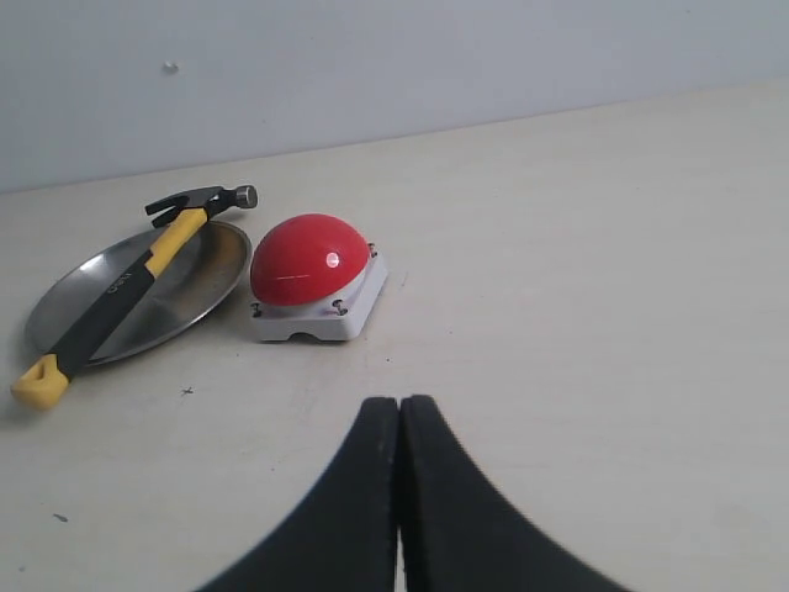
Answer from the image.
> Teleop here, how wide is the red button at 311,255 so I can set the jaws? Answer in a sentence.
I'd put it at 8.8cm.
